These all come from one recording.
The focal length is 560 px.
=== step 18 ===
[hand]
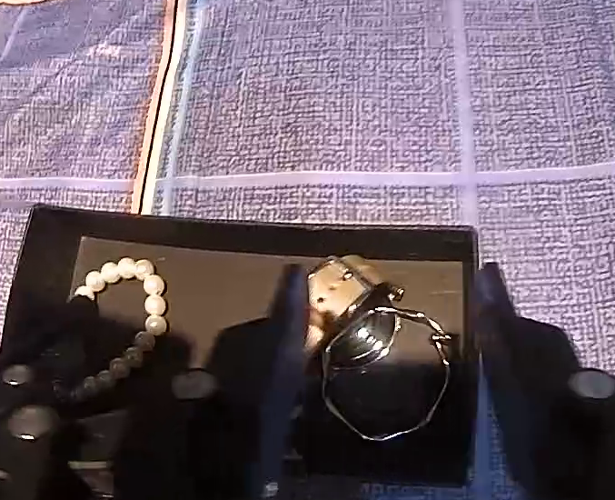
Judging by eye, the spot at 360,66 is 28 cm from the camera.
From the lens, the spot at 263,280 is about 26 cm away.
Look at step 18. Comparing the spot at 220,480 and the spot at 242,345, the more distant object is the spot at 242,345.
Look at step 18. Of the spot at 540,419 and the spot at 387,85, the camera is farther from the spot at 387,85.
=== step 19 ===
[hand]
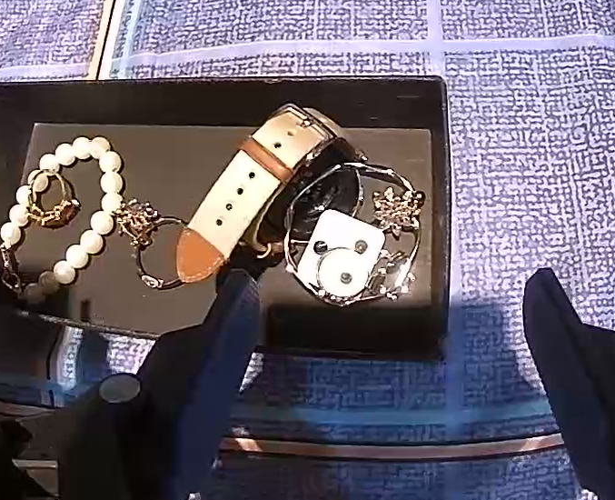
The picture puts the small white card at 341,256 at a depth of 21 cm.
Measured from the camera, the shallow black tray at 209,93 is 21 cm away.
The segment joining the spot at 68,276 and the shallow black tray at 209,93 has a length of 10 cm.
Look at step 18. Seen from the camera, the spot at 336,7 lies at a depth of 29 cm.
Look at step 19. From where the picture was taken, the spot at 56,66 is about 26 cm away.
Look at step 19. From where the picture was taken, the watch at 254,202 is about 17 cm away.
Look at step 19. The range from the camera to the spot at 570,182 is 21 cm.
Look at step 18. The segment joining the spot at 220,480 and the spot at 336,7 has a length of 28 cm.
